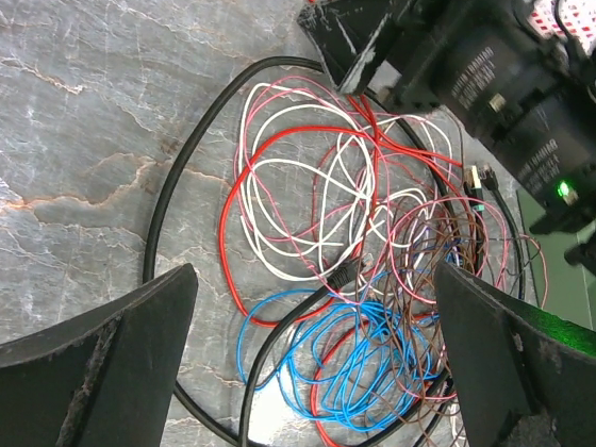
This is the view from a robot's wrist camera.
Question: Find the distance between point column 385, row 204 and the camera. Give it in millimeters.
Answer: It's roughly 335 mm from the lens.

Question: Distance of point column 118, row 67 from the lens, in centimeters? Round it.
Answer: Looks like 24 cm.

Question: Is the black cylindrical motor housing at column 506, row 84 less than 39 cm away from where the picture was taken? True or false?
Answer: true

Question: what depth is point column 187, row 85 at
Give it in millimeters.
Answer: 257 mm, roughly.

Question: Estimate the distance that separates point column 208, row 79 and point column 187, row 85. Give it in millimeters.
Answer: About 14 mm.

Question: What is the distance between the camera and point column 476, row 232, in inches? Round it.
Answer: I'd estimate 15 in.

